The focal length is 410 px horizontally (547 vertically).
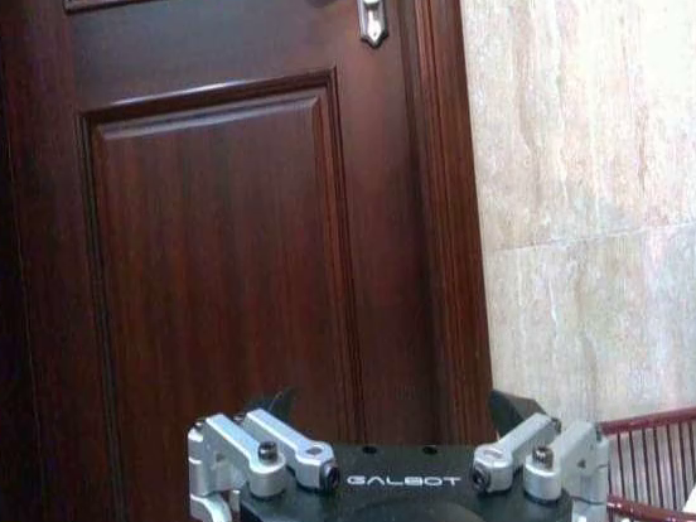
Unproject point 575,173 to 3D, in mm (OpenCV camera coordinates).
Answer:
(325, -94, 572)

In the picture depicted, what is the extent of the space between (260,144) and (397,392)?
0.391 meters

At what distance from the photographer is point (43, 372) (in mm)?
728

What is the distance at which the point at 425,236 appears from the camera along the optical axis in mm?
608

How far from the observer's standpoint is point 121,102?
0.719 m

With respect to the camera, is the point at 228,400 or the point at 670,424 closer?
the point at 670,424

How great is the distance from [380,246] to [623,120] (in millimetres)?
385

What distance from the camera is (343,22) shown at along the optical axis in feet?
2.281

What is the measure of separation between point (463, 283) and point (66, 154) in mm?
675

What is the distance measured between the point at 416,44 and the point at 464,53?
69mm

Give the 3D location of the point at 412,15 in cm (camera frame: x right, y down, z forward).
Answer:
(9.5, -26.8, 59.9)

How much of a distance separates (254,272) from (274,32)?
0.307 m

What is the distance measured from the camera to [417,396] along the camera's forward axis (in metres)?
0.690

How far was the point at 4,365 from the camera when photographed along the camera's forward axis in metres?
0.687

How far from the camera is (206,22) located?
0.711m

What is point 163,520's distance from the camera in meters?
0.728

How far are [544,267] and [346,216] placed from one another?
1.033ft

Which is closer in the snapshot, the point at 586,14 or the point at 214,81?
the point at 586,14

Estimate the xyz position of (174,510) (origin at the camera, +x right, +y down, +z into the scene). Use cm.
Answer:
(-30.0, 32.4, 72.6)

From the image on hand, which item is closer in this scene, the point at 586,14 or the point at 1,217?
the point at 586,14

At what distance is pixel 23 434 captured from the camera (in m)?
0.707
